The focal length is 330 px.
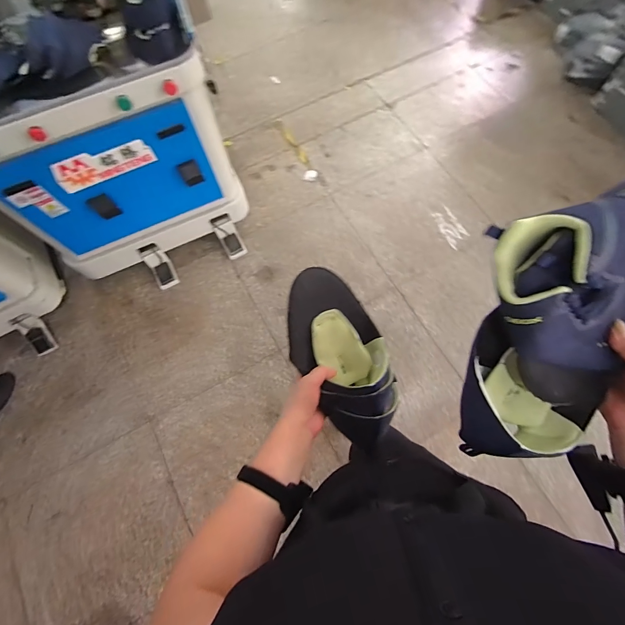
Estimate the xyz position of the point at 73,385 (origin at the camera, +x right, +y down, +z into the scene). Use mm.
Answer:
(-1019, 311, 1429)

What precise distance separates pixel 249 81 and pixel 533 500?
2.650 m

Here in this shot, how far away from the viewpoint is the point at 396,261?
62.98 inches

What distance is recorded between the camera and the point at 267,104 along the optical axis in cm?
200.2

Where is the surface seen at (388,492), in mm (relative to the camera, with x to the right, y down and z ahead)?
(88, 207, 385)

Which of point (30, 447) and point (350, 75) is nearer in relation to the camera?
point (30, 447)

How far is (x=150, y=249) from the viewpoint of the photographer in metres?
1.506

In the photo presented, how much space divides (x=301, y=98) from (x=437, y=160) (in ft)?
2.971

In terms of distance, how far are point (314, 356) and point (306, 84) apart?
82.61 inches

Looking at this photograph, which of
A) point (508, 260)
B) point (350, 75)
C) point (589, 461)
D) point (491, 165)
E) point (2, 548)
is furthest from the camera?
point (350, 75)

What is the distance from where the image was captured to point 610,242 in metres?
0.292

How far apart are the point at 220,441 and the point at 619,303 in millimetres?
1306

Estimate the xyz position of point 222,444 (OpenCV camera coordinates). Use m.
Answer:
(-0.357, 0.523, 1.328)

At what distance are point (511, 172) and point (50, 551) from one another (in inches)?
105.58

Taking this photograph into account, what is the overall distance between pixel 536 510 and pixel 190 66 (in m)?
1.875

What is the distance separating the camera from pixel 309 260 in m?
1.604

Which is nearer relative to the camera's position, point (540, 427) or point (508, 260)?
point (508, 260)

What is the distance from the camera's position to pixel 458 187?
177.2 cm

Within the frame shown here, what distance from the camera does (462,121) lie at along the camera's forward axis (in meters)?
1.898

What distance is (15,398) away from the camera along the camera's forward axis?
142.3 centimetres

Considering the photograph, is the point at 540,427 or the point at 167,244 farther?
the point at 167,244

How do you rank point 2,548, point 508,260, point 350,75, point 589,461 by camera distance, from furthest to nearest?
1. point 350,75
2. point 2,548
3. point 589,461
4. point 508,260

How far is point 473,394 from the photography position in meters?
0.378
